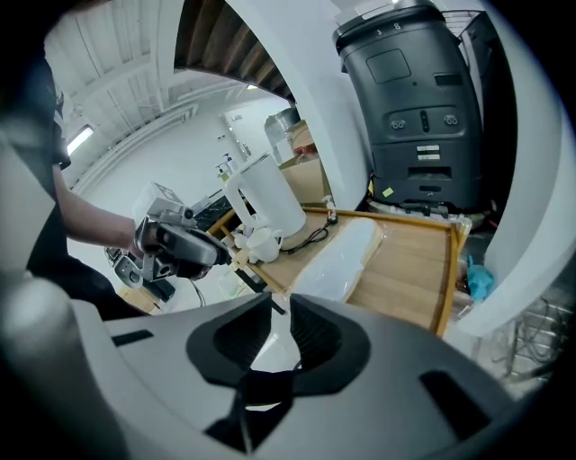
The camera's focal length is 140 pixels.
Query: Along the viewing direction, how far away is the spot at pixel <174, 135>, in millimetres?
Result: approximately 1938 mm
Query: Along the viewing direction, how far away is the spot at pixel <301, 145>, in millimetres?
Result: approximately 1104 mm
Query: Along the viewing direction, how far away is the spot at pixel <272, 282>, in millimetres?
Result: approximately 317 mm
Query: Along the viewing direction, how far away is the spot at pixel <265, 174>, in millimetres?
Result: approximately 346 mm
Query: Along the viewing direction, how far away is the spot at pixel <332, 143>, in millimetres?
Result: approximately 568 mm
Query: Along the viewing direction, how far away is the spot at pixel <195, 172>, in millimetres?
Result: approximately 2342 mm
